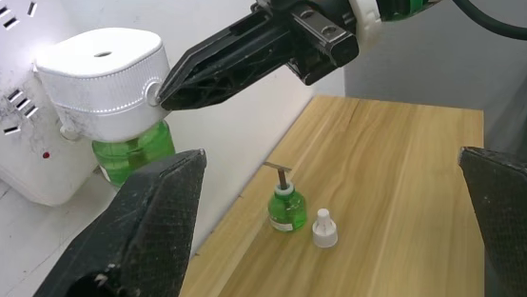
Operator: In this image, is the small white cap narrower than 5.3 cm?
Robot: yes
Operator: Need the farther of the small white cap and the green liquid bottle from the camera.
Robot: The small white cap is the farther one.
